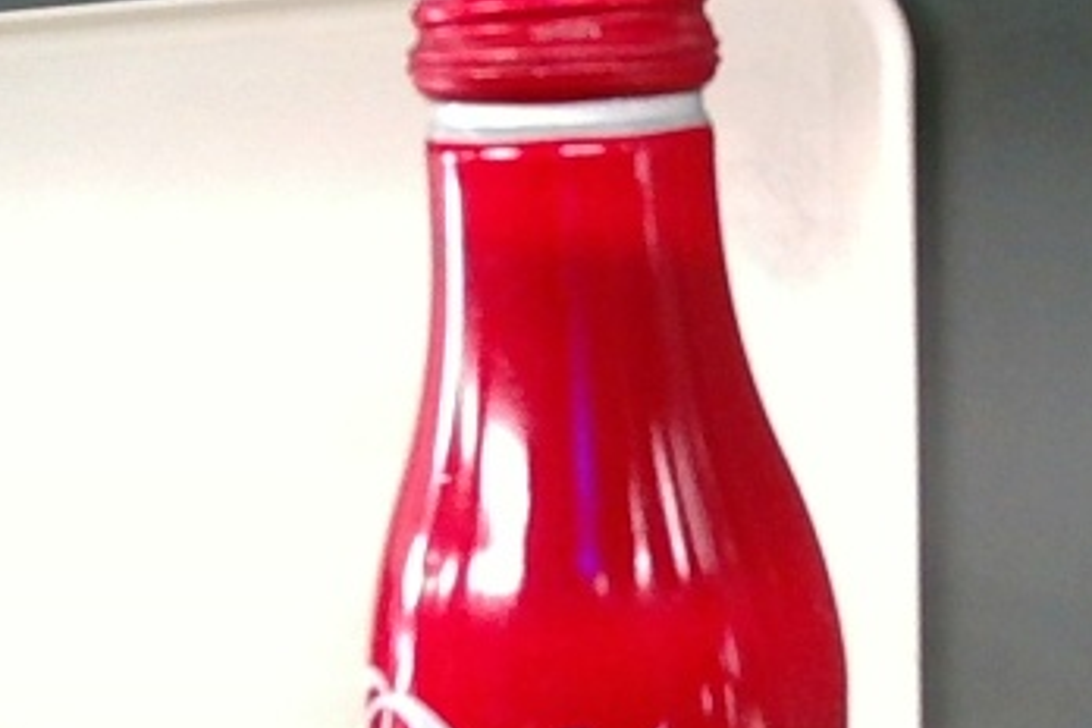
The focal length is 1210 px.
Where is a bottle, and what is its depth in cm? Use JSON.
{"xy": [604, 632], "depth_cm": 10.6}
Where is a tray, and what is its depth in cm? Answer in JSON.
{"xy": [123, 230], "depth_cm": 39.6}
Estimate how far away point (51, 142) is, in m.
0.40
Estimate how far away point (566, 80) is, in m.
0.10
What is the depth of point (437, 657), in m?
0.11
